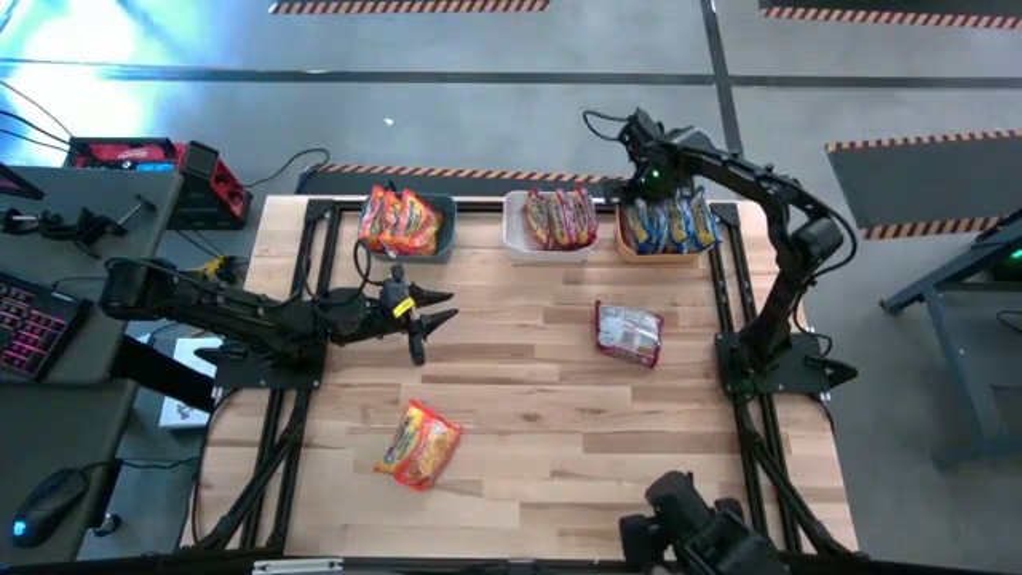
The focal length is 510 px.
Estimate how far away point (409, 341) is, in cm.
84.3
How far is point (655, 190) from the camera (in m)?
0.95
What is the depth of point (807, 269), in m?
0.71
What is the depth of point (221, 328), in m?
0.82
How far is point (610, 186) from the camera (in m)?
0.99
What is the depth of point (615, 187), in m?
0.99
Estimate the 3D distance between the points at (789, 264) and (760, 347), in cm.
23.1
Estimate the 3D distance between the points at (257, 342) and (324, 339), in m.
0.15
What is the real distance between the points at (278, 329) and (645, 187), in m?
0.69
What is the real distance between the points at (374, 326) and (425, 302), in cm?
10.6
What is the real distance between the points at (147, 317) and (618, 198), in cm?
80.1
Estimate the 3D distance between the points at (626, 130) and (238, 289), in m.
0.69
